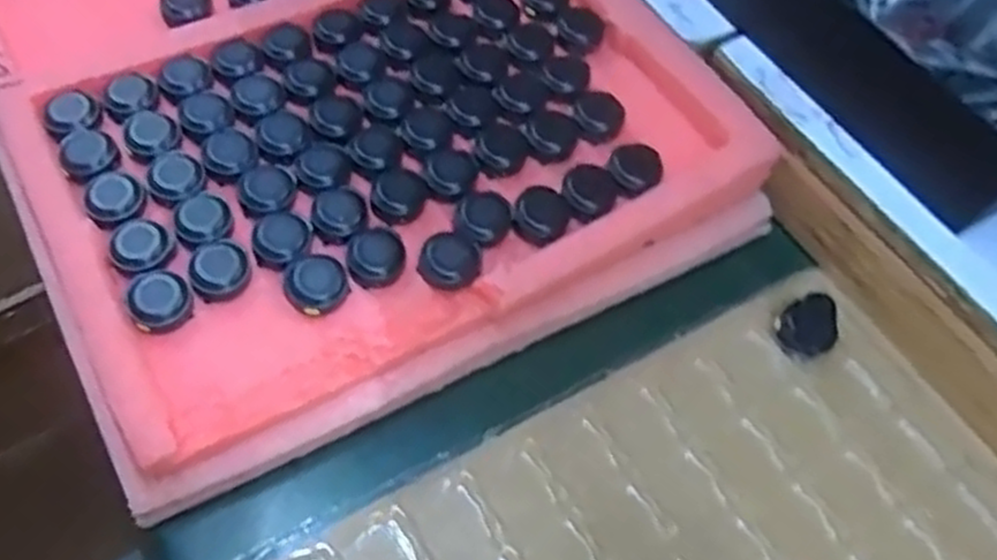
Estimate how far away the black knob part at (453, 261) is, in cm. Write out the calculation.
Edge pixels: (417, 261), (481, 261)
True span: about 3.2 cm
Span in pixels = 481 - 417 = 64 px
Focal length: about 820 px
Depth = focal length * true span / span in pixels = 820 * 3.2 / 64 = 41.0 cm
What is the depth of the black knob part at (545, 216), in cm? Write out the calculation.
Edge pixels: (539, 185), (539, 246)
True span: about 3.2 cm
Span in pixels = 246 - 185 = 61 px
Depth = focal length * true span / span in pixels = 820 * 3.2 / 61 = 43.0 cm
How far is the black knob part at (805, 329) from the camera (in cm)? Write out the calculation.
Edge pixels: (808, 293), (808, 359)
True span: about 3.5 cm
Span in pixels = 359 - 293 = 66 px
Depth = focal length * true span / span in pixels = 820 * 3.5 / 66 = 43.5 cm
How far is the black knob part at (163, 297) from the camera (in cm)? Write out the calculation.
Edge pixels: (125, 301), (193, 301)
True span: about 3.2 cm
Span in pixels = 193 - 125 = 68 px
Depth = focal length * true span / span in pixels = 820 * 3.2 / 68 = 38.6 cm
